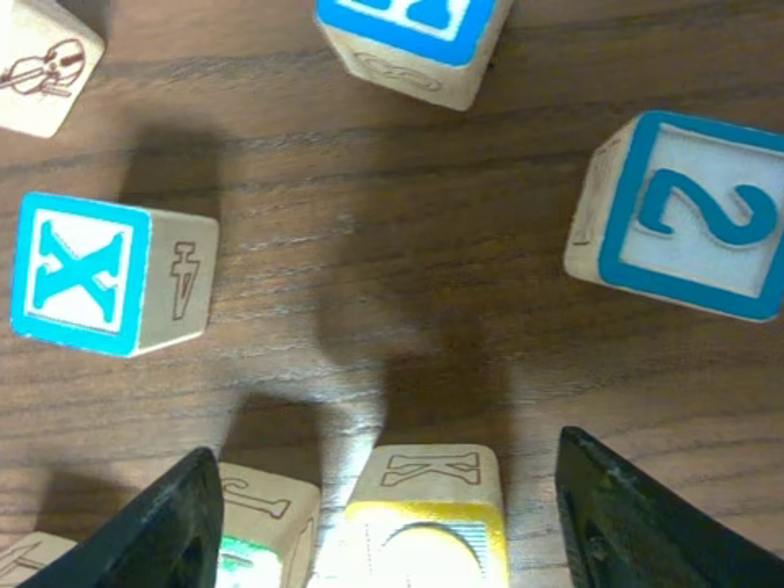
Sweeping across the picture rightward, which of the yellow block seen at (417, 523) or the green-lettered block seen at (255, 531) gets touched last?
the yellow block
Which way, left or right, should the view swing so the shot moves off the yellow block seen at (417, 523) and onto the green-lettered block seen at (255, 531)?
left
